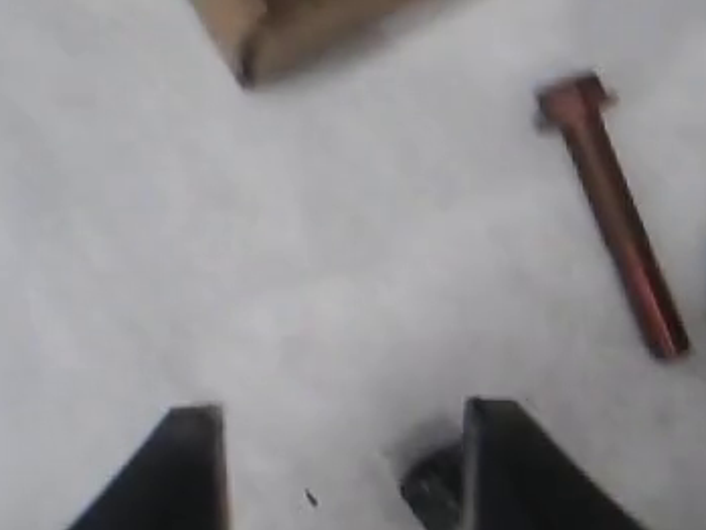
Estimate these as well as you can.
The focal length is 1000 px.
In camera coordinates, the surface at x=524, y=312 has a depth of 231 mm.
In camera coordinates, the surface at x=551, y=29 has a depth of 235 mm.
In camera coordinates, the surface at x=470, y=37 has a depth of 232 mm.
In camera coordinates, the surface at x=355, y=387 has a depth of 225 mm.
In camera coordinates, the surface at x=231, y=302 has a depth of 222 mm.
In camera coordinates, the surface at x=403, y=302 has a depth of 228 mm.
